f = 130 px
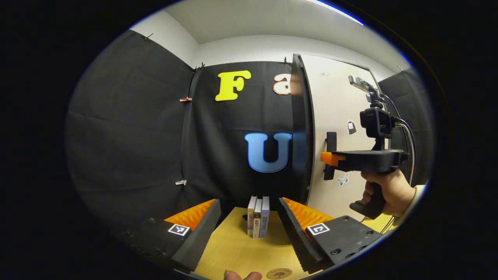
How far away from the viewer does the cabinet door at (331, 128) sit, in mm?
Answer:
316
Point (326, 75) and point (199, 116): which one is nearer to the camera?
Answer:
point (326, 75)
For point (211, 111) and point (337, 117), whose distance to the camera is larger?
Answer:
point (211, 111)
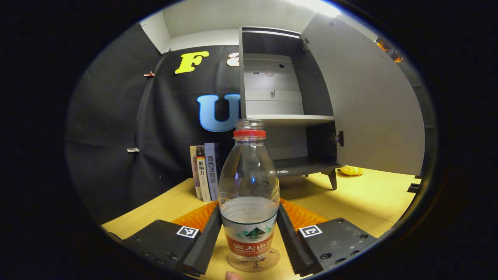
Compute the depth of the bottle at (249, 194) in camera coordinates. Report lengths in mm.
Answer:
95
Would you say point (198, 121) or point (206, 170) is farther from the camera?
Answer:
point (198, 121)
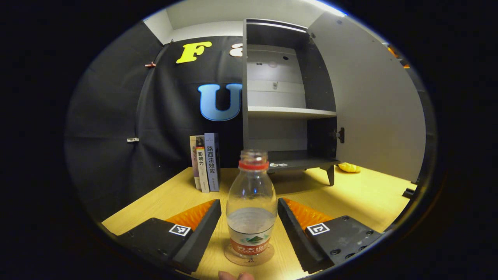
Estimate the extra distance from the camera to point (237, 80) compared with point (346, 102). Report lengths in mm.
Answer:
467
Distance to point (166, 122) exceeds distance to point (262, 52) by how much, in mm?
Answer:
139
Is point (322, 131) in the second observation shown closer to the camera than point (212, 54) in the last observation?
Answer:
yep
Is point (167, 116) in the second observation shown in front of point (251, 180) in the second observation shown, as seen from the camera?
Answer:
nope
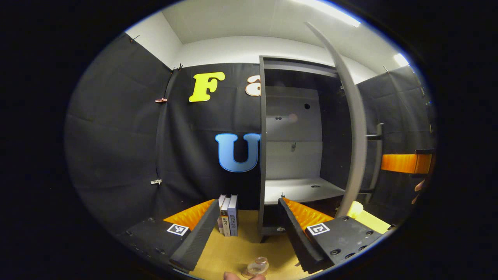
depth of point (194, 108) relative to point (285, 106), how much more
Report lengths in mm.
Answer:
184
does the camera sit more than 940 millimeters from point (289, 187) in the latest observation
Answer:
nope
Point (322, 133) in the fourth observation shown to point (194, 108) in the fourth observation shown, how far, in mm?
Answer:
906
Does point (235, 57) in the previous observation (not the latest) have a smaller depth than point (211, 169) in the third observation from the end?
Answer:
nope
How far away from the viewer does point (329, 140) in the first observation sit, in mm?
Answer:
303
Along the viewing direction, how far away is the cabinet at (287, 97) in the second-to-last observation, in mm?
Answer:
631
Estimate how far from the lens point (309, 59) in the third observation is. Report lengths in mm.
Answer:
486
